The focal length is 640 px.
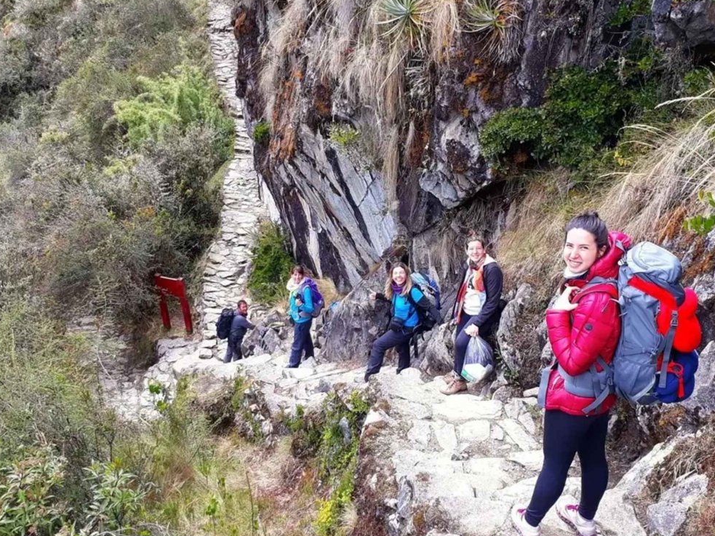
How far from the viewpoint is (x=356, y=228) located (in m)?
9.43

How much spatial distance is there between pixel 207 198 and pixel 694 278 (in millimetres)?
12434

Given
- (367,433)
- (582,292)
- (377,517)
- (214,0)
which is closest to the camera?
(582,292)

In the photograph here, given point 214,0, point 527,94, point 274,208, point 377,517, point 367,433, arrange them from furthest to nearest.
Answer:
point 214,0 → point 274,208 → point 527,94 → point 367,433 → point 377,517

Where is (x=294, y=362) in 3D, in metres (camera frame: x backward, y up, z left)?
(-8.78, -1.31, 0.85)

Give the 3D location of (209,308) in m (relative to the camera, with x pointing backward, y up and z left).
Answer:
(-12.93, -0.83, 2.95)

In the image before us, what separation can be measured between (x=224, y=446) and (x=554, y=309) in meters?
5.29

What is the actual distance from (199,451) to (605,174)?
4.67 metres

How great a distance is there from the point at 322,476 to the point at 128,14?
20689mm

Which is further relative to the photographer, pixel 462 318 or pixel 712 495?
pixel 462 318

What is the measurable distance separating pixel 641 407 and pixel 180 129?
46.4ft

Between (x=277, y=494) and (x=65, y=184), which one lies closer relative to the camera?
(x=277, y=494)

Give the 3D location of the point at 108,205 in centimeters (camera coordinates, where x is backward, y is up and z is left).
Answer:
(-1394, 132, 529)

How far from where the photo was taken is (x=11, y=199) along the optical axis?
15864mm

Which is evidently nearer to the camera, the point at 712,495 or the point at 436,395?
the point at 712,495

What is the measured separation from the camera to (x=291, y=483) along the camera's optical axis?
20.1 ft

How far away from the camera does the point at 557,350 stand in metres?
2.94

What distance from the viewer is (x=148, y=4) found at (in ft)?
71.3

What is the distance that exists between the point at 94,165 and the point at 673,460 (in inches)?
621

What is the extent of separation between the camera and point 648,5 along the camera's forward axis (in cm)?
556

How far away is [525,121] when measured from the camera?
6261 mm

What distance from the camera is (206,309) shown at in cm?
1293

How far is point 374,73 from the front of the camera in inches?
296
